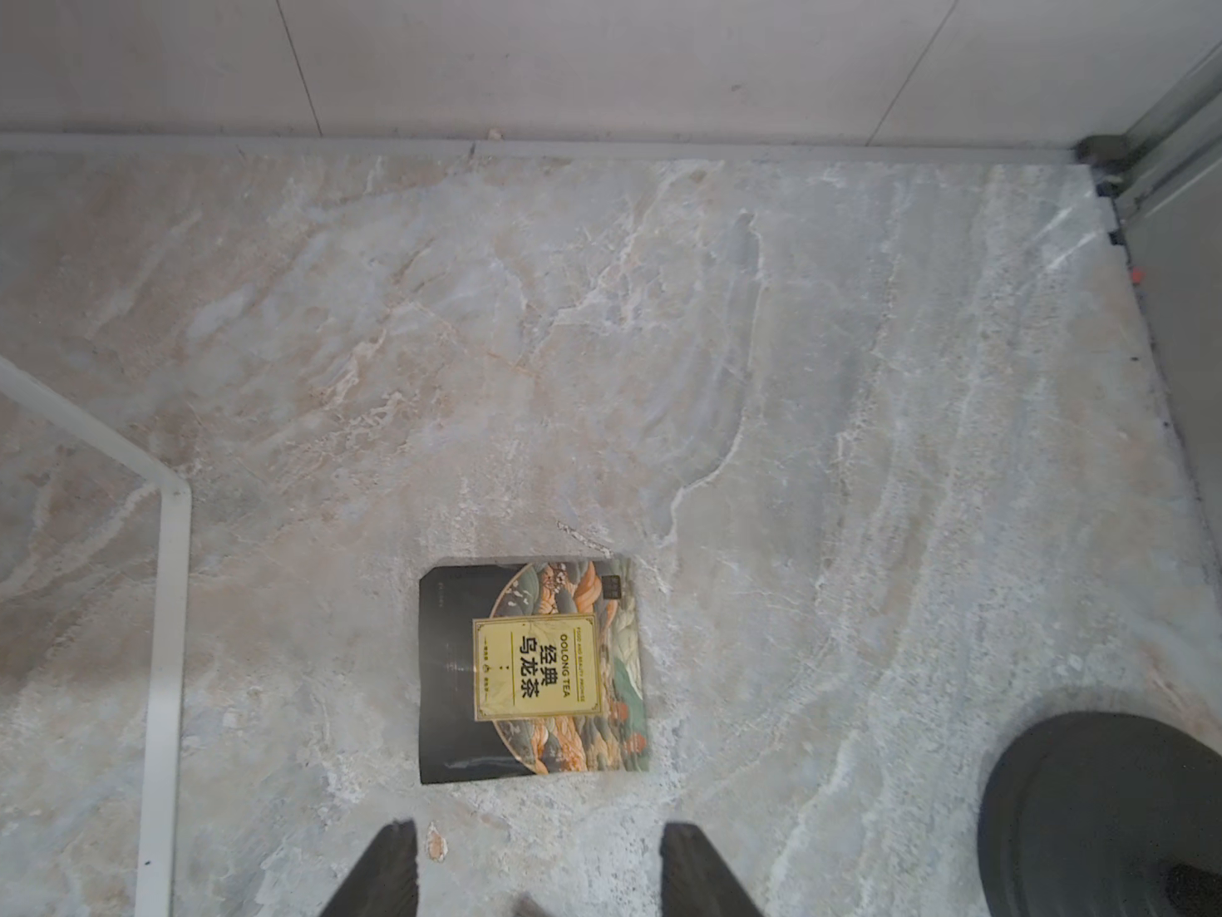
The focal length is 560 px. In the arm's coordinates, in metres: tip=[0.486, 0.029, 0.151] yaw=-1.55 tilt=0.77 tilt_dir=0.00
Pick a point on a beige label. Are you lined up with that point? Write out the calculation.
Beige label: at (536, 656)
Where the gripper would land if it went straight down: (532, 776)
Offset right in the image ≈ 0.001 m
Offset up in the image ≈ 0.043 m
Image right, in the arm's axes = (cos(yaw), sin(yaw)) = (cos(-1.55), sin(-1.55)) = (0.021, -1.000)
Image up, in the arm's axes = (-sin(yaw), cos(yaw)) = (1.000, 0.021)
Move = offset right × image right + offset up × image up = 0.001 × (0.021, -1.000) + 0.043 × (1.000, 0.021) = (0.043, 0.000) m
Goal = tip + move = (0.486, 0.029) + (0.043, 0.000) = (0.529, 0.029) m
Length of the move = √(0.043² + 0.000²) = 0.043 m
Lined up (within 0.02 m)? 0.043 ≥ 0.02, so no
